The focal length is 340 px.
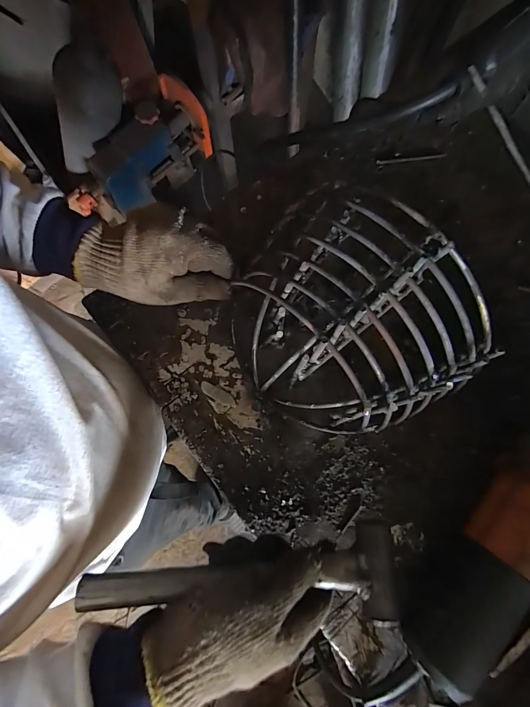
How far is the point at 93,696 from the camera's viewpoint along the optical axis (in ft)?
0.656

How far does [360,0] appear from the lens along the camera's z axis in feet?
2.577

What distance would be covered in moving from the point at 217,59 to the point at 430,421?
96.0cm

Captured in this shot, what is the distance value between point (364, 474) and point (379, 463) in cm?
1.8

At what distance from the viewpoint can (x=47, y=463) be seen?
21.6 cm

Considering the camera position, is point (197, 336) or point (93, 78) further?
point (93, 78)

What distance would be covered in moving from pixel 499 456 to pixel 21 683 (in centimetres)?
39.7

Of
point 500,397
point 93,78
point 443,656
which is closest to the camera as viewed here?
point 443,656

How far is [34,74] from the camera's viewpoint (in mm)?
1177

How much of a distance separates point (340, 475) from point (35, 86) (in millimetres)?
1684

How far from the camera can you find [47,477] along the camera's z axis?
215 millimetres

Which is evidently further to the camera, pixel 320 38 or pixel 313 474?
pixel 320 38

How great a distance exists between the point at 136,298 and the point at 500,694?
19.02 inches

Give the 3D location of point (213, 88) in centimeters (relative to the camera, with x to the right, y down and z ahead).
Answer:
(-14.1, -71.9, 91.1)

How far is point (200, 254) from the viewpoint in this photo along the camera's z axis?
0.294 metres

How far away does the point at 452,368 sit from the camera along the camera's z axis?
0.917 feet

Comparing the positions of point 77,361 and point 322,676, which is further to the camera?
point 322,676

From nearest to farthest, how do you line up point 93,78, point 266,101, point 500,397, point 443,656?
1. point 443,656
2. point 500,397
3. point 93,78
4. point 266,101

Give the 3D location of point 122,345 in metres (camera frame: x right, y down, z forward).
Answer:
(-0.146, -0.008, 0.343)

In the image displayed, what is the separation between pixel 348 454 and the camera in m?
0.338

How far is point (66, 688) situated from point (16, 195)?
35.8 cm

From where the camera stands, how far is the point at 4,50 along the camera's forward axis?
1.129 m

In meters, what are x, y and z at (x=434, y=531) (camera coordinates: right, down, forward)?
(0.164, 0.172, 0.324)
